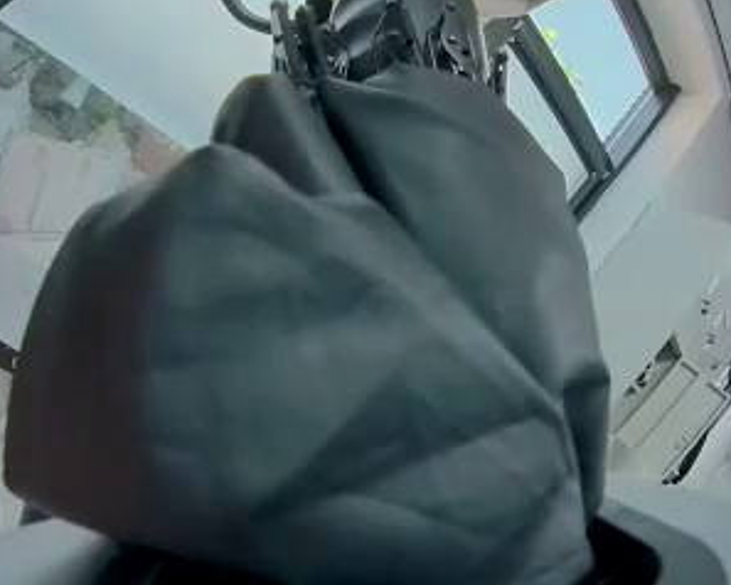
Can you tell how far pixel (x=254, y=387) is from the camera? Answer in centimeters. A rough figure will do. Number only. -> 7
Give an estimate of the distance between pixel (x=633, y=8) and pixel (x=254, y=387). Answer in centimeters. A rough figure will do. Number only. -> 214
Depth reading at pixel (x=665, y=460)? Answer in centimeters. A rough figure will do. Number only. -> 106
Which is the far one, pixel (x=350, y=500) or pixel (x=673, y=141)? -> pixel (x=673, y=141)
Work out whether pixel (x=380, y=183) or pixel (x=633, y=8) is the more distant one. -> pixel (x=633, y=8)
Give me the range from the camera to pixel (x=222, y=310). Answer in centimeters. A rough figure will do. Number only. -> 7
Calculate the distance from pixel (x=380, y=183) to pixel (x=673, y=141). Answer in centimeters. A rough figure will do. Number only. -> 198
